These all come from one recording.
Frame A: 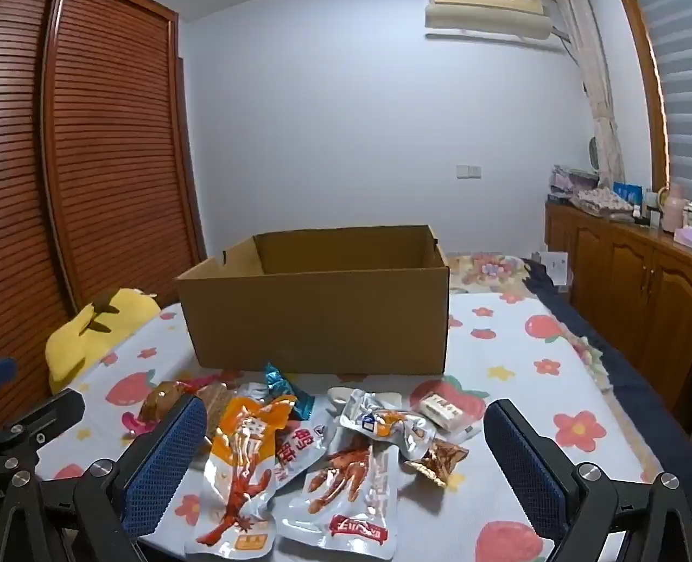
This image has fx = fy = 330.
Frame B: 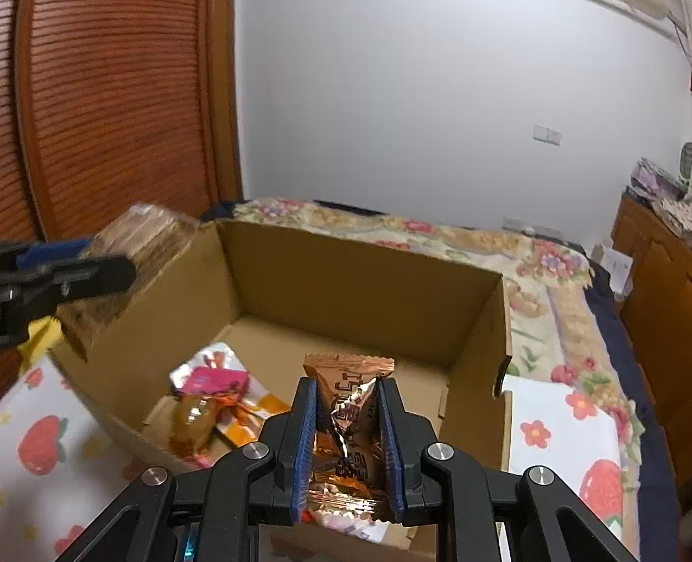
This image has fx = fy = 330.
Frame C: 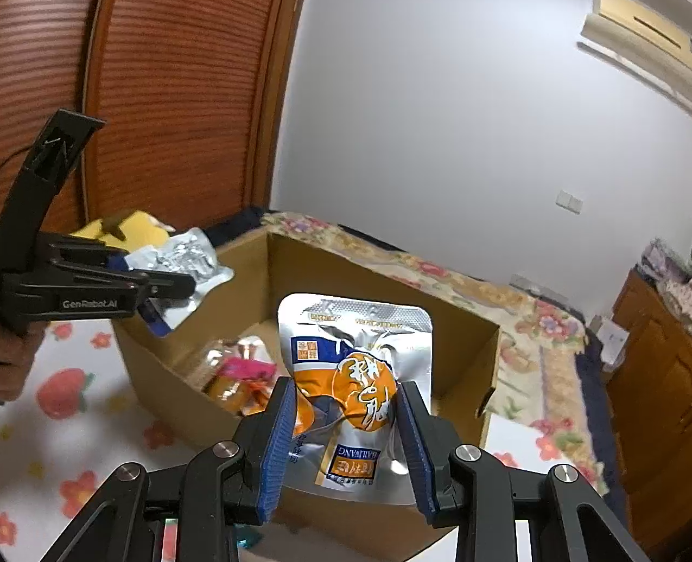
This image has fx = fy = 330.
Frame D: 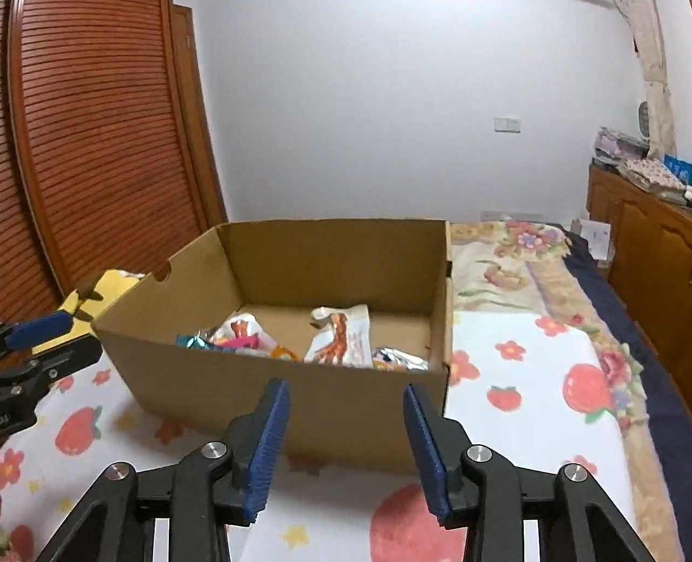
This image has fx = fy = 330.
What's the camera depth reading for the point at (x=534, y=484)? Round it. approx. 6 centimeters
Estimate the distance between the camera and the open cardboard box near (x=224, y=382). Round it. approx. 21 centimeters
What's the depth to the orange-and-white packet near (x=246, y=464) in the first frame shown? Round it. approx. 22 centimeters
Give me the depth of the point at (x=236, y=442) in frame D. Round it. approx. 8 centimeters
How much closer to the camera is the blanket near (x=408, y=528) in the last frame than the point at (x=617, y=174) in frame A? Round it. 131 centimeters
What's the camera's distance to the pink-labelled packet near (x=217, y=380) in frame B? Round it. approx. 29 centimeters
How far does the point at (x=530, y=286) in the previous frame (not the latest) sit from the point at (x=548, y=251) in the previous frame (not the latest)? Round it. approx. 27 centimeters
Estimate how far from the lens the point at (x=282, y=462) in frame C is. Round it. approx. 9 centimeters
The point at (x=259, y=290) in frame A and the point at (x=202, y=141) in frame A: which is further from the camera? the point at (x=202, y=141) in frame A
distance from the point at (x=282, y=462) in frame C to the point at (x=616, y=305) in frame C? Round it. approx. 239 centimeters
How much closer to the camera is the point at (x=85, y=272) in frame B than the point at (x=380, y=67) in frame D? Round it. 160 centimeters
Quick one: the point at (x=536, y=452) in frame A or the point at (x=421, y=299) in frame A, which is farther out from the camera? the point at (x=421, y=299) in frame A
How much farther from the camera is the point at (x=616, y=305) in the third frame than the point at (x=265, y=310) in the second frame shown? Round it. 127 centimeters
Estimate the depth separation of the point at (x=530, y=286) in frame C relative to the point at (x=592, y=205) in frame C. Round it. approx. 37 centimeters
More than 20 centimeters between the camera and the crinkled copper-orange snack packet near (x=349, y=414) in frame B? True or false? false
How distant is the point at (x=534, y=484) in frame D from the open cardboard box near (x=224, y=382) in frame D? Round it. approx. 20 centimeters
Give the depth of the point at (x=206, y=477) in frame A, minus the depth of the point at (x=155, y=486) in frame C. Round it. 15 centimeters
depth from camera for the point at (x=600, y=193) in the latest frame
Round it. approx. 157 centimeters
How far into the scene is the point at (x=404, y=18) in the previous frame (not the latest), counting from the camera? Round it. approx. 158 centimeters
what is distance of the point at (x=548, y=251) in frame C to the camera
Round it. approx. 182 centimeters
